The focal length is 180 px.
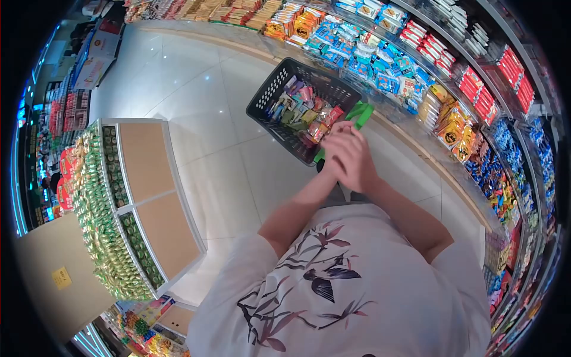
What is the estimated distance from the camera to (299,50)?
757 millimetres

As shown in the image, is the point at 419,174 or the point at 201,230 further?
the point at 201,230

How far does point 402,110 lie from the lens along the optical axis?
722 mm

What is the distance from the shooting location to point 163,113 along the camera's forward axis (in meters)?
1.521

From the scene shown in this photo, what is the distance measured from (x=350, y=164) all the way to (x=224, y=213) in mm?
1456

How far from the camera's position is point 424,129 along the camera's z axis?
0.741 metres

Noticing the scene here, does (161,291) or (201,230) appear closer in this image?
(161,291)

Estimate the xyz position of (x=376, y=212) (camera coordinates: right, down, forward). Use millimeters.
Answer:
(194, 69, 384)

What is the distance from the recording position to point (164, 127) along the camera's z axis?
1.506m

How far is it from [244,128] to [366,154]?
1.198 meters

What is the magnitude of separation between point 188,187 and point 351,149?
5.584ft

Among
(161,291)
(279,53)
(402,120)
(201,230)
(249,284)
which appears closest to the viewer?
(249,284)

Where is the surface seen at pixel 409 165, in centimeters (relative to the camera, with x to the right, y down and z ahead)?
(89.7, -12.3, 118.4)

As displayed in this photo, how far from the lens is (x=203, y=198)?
1562 millimetres

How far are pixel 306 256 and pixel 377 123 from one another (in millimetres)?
1249

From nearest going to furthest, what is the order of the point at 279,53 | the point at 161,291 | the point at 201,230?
1. the point at 279,53
2. the point at 161,291
3. the point at 201,230

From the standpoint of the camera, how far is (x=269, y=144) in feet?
4.583

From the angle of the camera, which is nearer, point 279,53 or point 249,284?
point 249,284

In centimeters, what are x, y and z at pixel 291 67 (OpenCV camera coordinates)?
(-0.6, -63.3, 87.1)

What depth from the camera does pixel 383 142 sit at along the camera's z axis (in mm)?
1220

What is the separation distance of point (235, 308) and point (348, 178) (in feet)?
0.983

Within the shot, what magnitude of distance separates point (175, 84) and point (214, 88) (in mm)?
621

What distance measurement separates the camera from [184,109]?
1464mm
